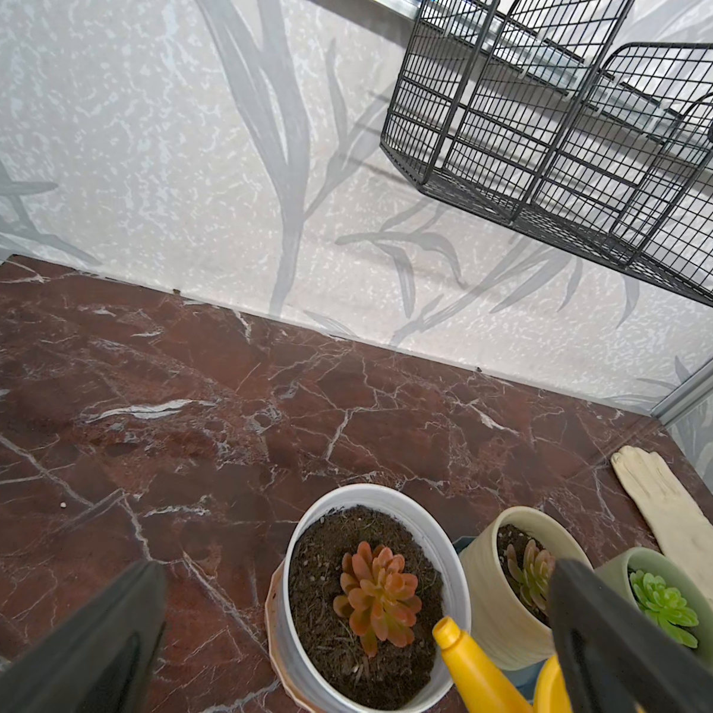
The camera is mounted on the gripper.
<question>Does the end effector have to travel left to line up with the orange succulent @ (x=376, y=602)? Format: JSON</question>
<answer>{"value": false}</answer>
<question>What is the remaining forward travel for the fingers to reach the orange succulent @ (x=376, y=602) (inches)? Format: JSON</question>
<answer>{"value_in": 4.0}</answer>
